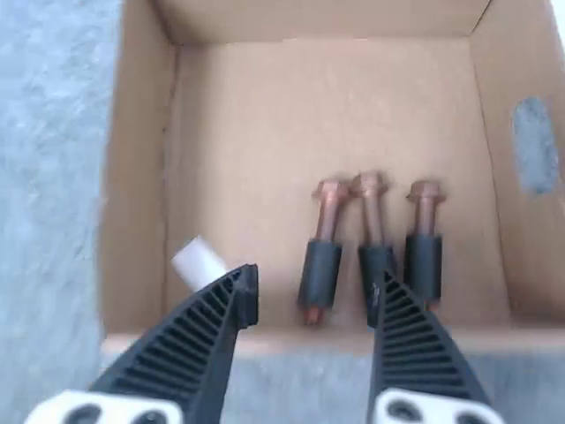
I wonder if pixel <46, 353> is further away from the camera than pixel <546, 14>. Yep.
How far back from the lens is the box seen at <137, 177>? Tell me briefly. Estimated at 192 mm.
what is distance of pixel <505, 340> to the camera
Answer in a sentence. It's about 153 mm away.
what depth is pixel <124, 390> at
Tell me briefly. Roughly 81 mm.
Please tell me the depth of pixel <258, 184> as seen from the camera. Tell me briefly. Roughly 224 mm.
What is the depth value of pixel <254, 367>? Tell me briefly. Approximately 204 mm.
